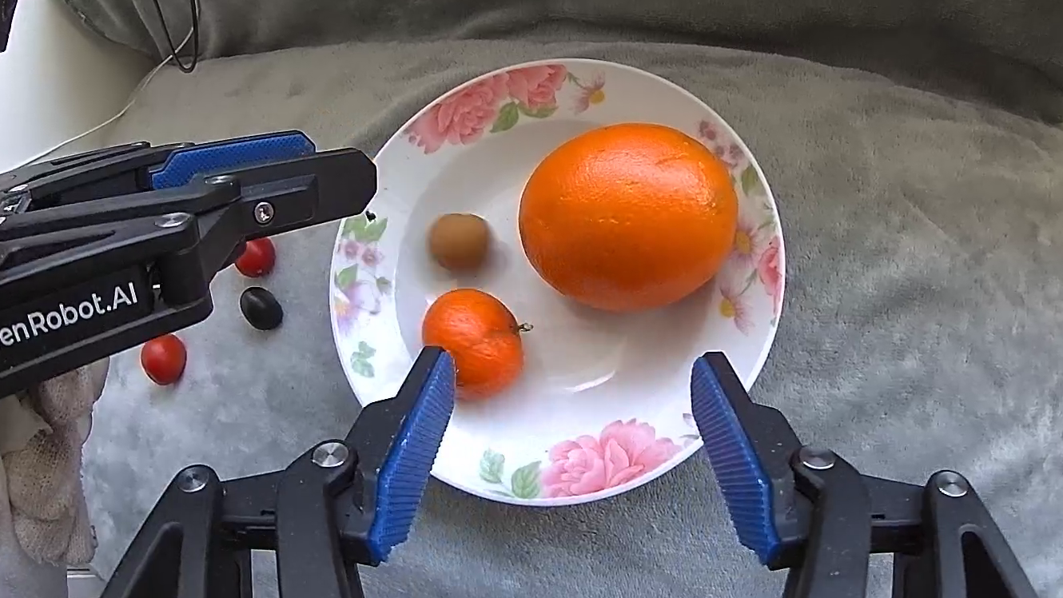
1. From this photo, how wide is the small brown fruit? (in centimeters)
roughly 2.7cm
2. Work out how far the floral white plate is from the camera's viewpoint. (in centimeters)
Around 17.1cm.
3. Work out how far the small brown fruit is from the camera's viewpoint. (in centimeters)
The small brown fruit sits about 19.9cm away.
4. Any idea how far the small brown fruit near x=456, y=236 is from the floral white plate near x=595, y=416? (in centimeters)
That's roughly 9.0cm.
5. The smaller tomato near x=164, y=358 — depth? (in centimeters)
The depth is 21.4cm.
